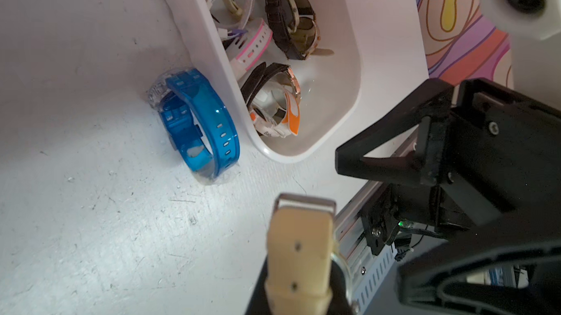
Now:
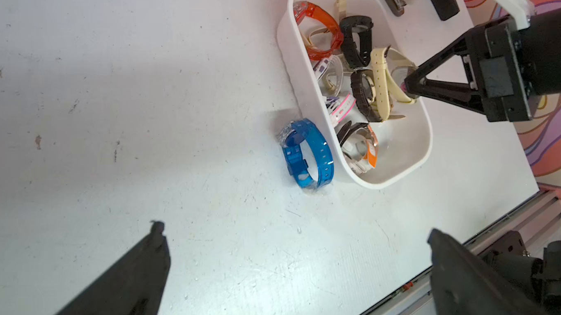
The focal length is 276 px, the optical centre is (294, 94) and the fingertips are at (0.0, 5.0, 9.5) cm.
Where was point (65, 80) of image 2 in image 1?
out of view
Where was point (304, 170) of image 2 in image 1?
[196, 140]
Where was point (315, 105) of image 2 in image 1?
[206, 45]
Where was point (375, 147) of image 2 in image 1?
[297, 101]
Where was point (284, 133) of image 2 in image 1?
[157, 94]
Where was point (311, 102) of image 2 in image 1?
[200, 40]
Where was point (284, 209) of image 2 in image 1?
[169, 199]
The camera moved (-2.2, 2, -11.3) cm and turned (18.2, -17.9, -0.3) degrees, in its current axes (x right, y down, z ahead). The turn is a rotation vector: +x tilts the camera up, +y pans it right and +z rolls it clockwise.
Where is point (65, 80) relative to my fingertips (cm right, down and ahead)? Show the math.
In image 1: out of view, so can't triangulate
Depth ≈ 24.9 cm
Right of the camera = (x - centre x) * depth / focal length = (65 - 294) * 24.9 / 276 = -20.7 cm
Down from the camera = (y - centre y) * depth / focal length = (80 - 94) * 24.9 / 276 = -1.3 cm
From the fingertips = (right, down, depth) - fingertips = (-20.7, -1.3, 24.9) - (0.0, 5.0, 9.5) = (-20.7, -6.3, 15.4) cm
If I closed now, would that point be between the fingertips? no
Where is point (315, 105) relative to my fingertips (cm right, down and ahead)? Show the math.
In image 1: (206, 45)
Lens distortion: small, but non-square pixels can throw off triangulation
Depth ≈ 31.4 cm
Right of the camera = (x - centre x) * depth / focal length = (315 - 294) * 31.4 / 276 = 2.4 cm
Down from the camera = (y - centre y) * depth / focal length = (105 - 94) * 31.4 / 276 = 1.3 cm
From the fingertips = (right, down, depth) - fingertips = (2.4, 1.3, 31.4) - (0.0, 5.0, 9.5) = (2.4, -3.7, 21.9) cm
If I closed now, would that point be between the fingertips? no
